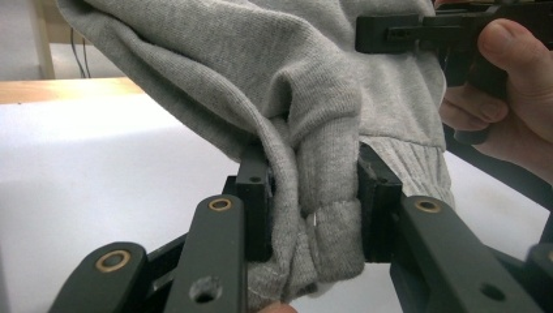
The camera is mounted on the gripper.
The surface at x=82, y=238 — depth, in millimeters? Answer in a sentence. Relative to the camera, the surface at x=82, y=238 sits at a depth of 224 mm.
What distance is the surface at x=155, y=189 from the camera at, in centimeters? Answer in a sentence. The surface at x=155, y=189 appears at a camera distance of 28.5 cm.
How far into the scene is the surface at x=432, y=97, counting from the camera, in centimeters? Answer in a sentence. The distance between the lens and the surface at x=432, y=97 is 17.0 cm.
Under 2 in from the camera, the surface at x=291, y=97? no
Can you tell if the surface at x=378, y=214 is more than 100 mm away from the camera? no
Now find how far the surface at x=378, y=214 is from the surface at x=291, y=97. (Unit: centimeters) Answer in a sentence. Taking depth into account, the surface at x=291, y=97 and the surface at x=378, y=214 are 4.7 cm apart.
